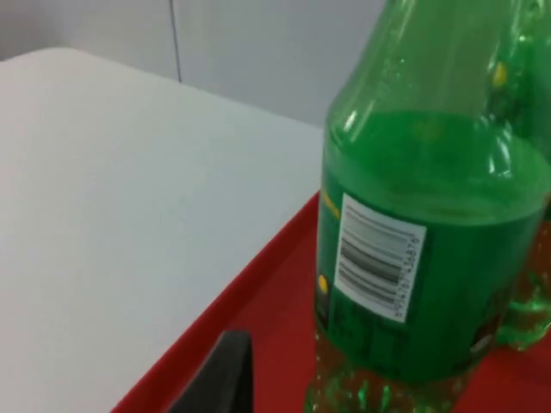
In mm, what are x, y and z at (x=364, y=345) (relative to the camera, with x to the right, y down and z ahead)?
(27, 38, 159)

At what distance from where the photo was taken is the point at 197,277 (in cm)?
33.1

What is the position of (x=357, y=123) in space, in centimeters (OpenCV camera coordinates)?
(2.2, -2.5, 13.6)

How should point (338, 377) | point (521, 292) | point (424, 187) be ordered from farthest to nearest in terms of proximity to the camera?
point (521, 292) > point (338, 377) > point (424, 187)

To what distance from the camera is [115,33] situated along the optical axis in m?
0.60

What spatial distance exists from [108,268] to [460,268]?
257mm

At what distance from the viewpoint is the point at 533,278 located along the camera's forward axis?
24.8 cm

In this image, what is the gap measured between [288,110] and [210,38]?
10.7 centimetres

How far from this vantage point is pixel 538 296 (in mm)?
256

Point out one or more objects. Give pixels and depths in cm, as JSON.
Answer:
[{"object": "green bottle", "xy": [423, 285], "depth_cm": 13.6}]

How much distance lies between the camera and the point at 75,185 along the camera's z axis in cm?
41.3

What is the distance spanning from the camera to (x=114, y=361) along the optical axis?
0.919 feet

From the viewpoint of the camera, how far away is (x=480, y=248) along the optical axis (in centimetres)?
12.8

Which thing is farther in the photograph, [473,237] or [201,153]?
[201,153]

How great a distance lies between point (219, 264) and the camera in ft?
1.12

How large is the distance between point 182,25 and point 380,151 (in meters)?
0.46

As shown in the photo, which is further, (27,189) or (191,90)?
(191,90)

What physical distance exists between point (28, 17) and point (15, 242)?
0.46 meters
